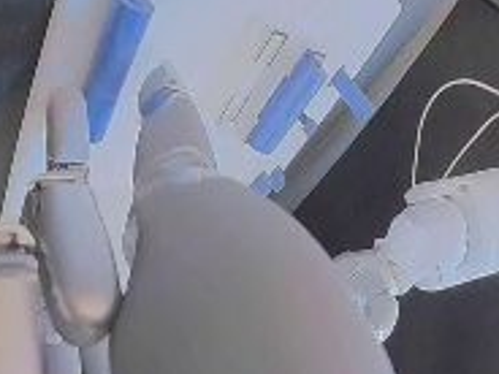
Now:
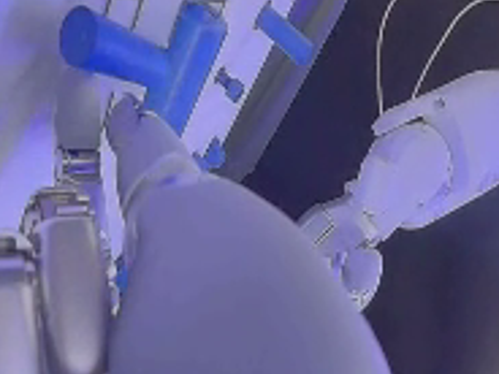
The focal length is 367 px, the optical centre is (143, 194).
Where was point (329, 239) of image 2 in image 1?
[355, 282]
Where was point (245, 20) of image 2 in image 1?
[327, 75]
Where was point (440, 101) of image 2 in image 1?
[465, 185]
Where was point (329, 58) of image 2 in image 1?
[374, 131]
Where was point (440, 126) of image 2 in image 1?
[463, 206]
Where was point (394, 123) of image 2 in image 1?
[424, 195]
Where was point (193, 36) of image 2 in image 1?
[309, 72]
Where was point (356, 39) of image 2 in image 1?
[401, 119]
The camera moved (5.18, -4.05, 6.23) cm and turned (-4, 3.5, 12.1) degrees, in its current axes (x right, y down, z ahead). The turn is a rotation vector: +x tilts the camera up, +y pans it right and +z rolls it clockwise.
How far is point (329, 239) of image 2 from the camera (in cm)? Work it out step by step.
In image 1: (355, 282)
Lens distortion: too large to triangulate
Depth ≈ 38.4 cm
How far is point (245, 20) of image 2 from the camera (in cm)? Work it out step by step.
In image 1: (327, 75)
Lens distortion: too large to triangulate
Depth ≈ 23.7 cm
